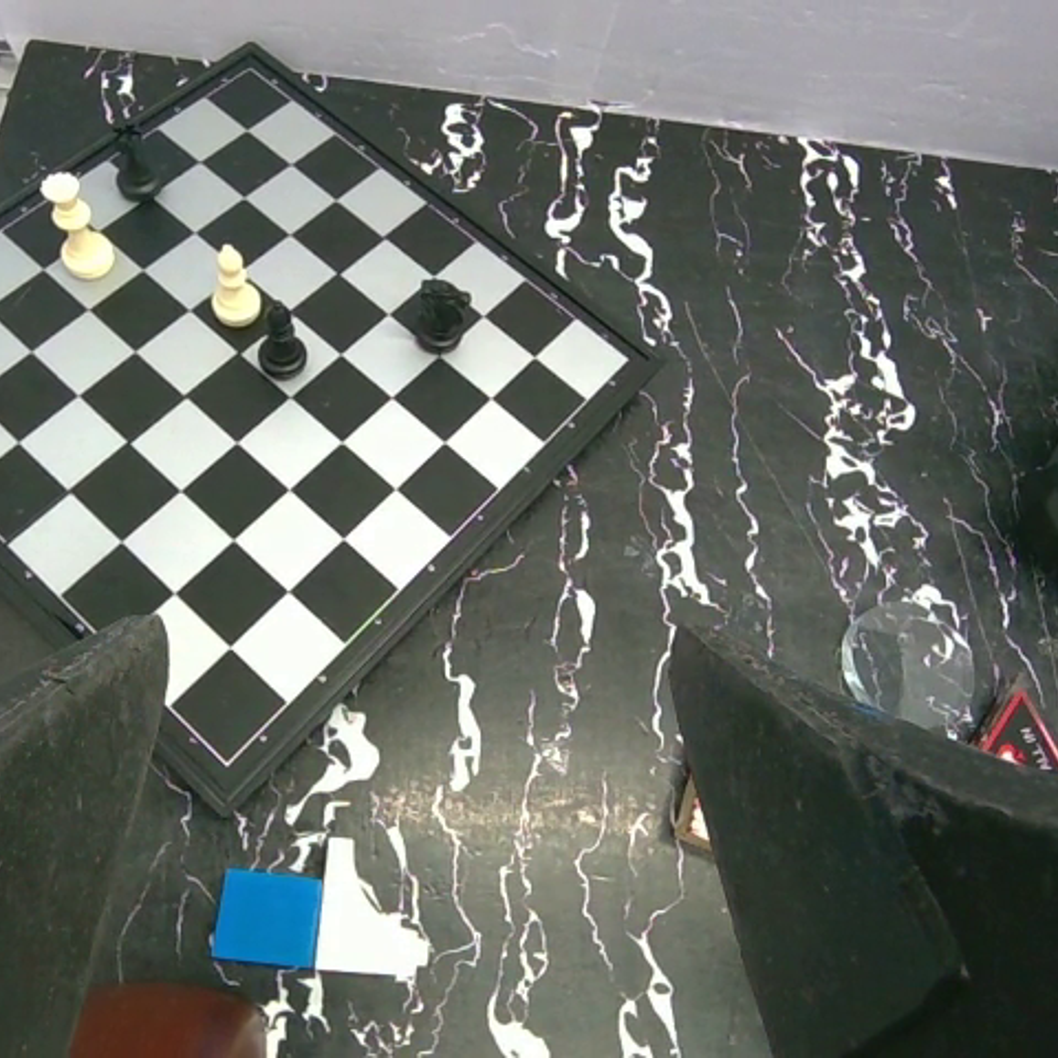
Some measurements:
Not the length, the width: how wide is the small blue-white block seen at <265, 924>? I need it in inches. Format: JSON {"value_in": 1.5}
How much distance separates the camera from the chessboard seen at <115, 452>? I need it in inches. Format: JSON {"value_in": 16.0}
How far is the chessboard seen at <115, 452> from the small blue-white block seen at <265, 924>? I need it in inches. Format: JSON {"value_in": 8.7}
